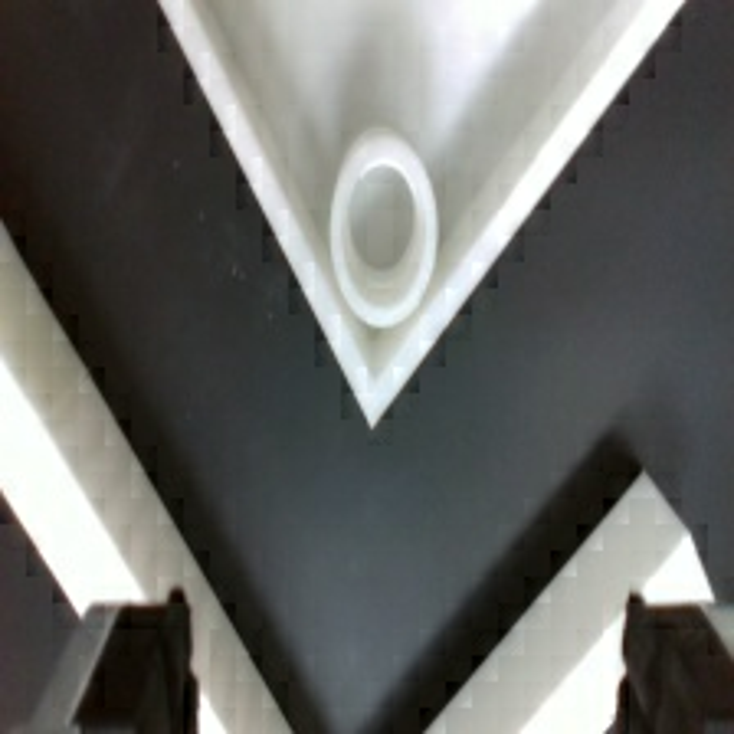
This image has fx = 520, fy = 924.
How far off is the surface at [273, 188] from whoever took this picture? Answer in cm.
About 14.9 centimeters.
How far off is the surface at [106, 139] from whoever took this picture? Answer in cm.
About 17.4 centimeters.
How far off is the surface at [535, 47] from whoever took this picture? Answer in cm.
About 17.0 centimeters.
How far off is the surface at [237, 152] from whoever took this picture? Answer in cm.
About 14.7 centimeters.
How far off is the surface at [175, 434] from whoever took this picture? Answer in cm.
About 19.3 centimeters.
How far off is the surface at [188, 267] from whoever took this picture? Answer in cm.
About 18.3 centimeters.
